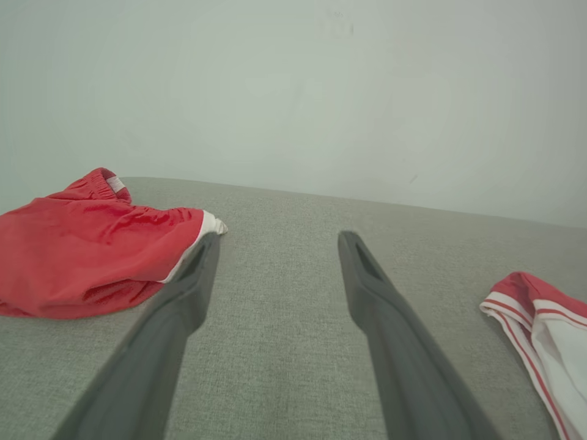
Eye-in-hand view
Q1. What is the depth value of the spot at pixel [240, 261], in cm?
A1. about 28.1 cm

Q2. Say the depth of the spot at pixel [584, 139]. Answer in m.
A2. about 0.596 m

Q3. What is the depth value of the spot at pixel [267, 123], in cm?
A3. about 57.4 cm

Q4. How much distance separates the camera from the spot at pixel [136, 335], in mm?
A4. about 64 mm

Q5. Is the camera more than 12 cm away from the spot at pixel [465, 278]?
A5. yes

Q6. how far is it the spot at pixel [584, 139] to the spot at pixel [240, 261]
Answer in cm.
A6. about 72.8 cm

